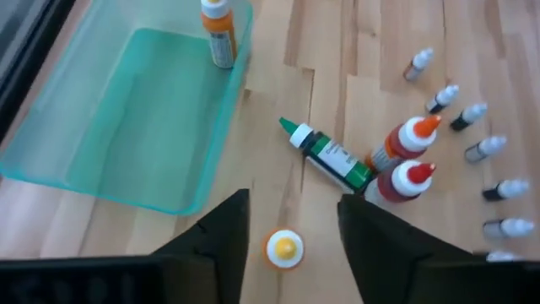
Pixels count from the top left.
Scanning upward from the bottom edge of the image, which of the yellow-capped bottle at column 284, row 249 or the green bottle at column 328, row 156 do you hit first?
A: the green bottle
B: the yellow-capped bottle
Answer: B: the yellow-capped bottle
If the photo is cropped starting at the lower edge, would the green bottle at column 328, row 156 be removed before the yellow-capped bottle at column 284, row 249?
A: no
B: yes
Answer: A: no
